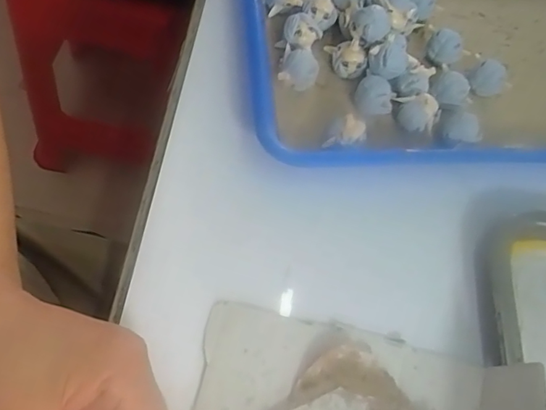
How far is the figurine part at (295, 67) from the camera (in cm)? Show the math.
Opposite edges: (307, 48), (295, 90)
Physical size ≈ 3.1 cm
Size in the image = sqrt((307 - 295)^2 + (90 - 48)^2) = 44 px
Focal length ≈ 490 px
Depth = focal length * physical size / size in the image = 490 * 3.1 / 44 = 34.5 cm
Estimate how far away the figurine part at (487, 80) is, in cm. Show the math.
Opposite edges: (467, 77), (506, 77)
Physical size ≈ 2.9 cm
Size in the image = 506 - 467 = 39 px
Depth = focal length * physical size / size in the image = 490 * 2.9 / 39 = 36.4 cm
